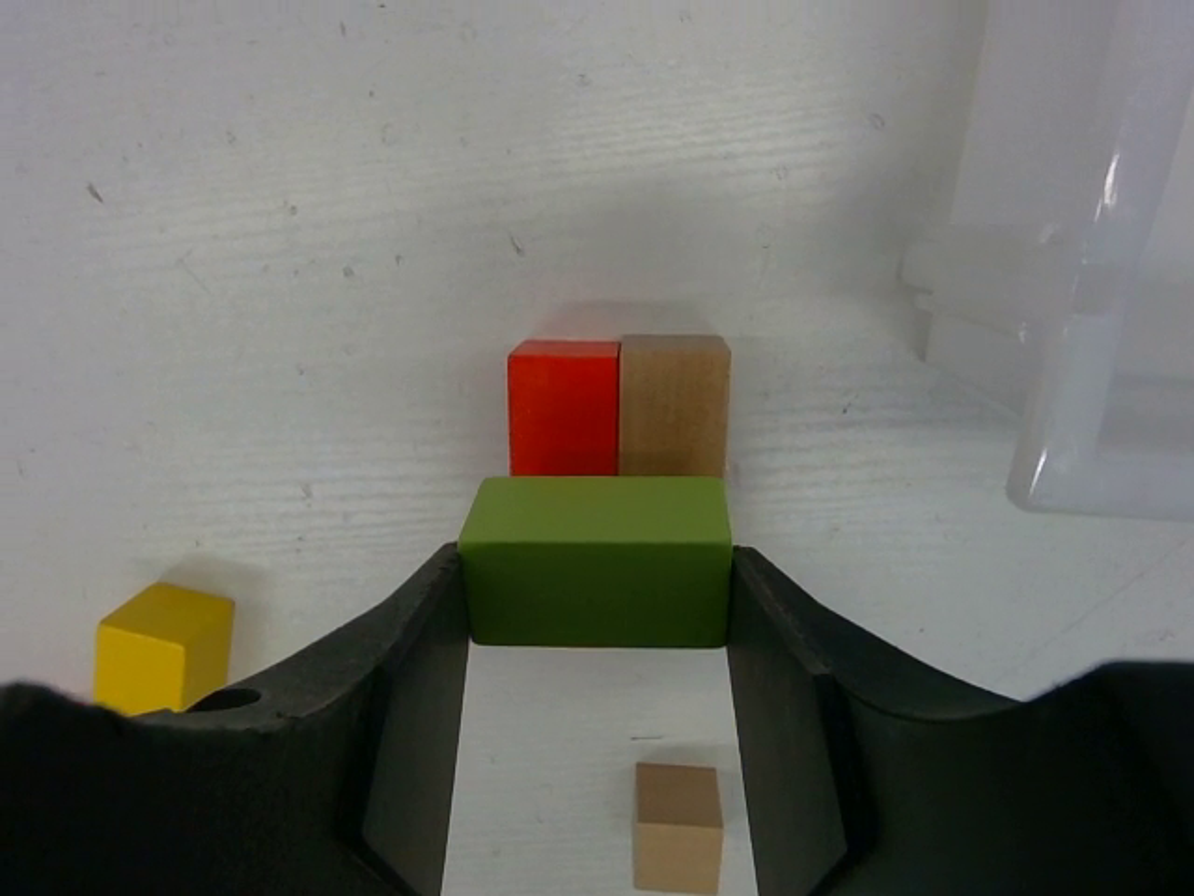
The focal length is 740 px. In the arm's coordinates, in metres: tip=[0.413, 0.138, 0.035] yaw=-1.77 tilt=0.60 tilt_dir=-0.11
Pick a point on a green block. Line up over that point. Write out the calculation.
Green block: pixel (597, 555)
Spot straight below the gripper: (605, 547)
Error right in the picture ≈ -0.001 m
Error up in the picture ≈ 0.005 m
Picture right, in the arm's axes = (cos(yaw), sin(yaw)) = (cos(-1.77), sin(-1.77)) = (-0.198, -0.980)
Picture up, in the arm's axes = (-sin(yaw), cos(yaw)) = (0.980, -0.198)
Move = error right * picture right + error up * picture up = -0.001 * (-0.198, -0.980) + 0.005 * (0.980, -0.198) = (0.005, 0.000) m
Target = tip + move = (0.413, 0.138) + (0.005, 0.000) = (0.418, 0.138) m
Distance to move = sqrt(0.005^2 + 0.000^2) = 0.005 m
Lined up before the move (within 0.02 m)? 0.005 < 0.02, so yes
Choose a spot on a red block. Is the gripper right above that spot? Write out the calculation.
Red block: pixel (564, 406)
Spot straight below the gripper: (605, 547)
Error right in the picture ≈ -0.012 m
Error up in the picture ≈ 0.024 m
Picture right, in the arm's axes = (cos(yaw), sin(yaw)) = (cos(-1.77), sin(-1.77)) = (-0.198, -0.980)
Picture up, in the arm's axes = (-sin(yaw), cos(yaw)) = (0.980, -0.198)
Move = error right * picture right + error up * picture up = -0.012 * (-0.198, -0.980) + 0.024 * (0.980, -0.198) = (0.026, 0.007) m
Target = tip + move = (0.413, 0.138) + (0.026, 0.007) = (0.439, 0.145) m
Distance to move = sqrt(0.026^2 + 0.007^2) = 0.027 m
Lined up (within 0.02 m)? 0.027 >= 0.02, so no
